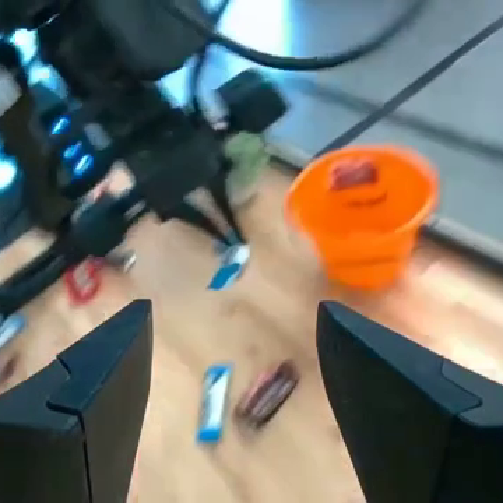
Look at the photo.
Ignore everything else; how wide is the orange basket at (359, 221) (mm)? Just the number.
164

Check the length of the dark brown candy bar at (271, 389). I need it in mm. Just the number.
89

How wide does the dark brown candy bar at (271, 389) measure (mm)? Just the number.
40

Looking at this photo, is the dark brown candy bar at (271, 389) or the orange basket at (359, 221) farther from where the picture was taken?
orange basket

